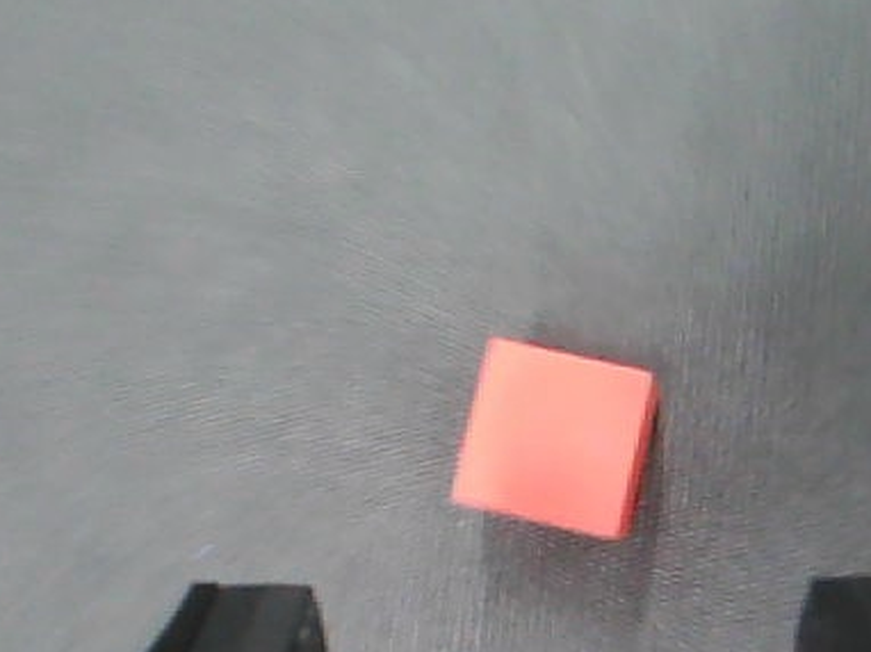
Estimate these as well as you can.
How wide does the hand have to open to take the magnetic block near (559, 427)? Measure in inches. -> ~1.4 inches
